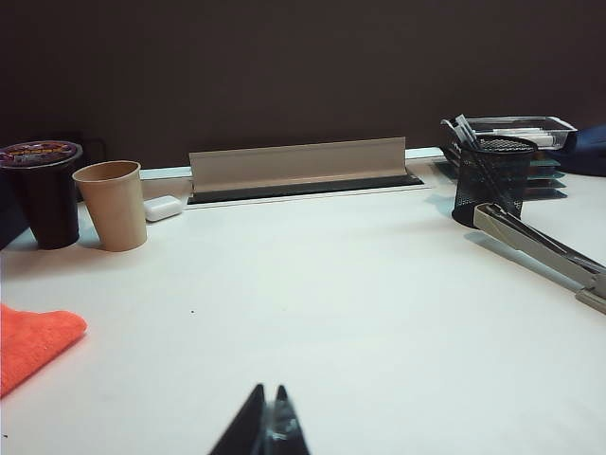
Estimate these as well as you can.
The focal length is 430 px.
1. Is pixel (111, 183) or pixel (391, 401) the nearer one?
Pixel (391, 401).
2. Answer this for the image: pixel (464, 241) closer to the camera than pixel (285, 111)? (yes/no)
Yes.
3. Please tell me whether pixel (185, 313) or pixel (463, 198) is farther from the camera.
Pixel (463, 198).
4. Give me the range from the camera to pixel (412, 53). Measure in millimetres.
715 mm.
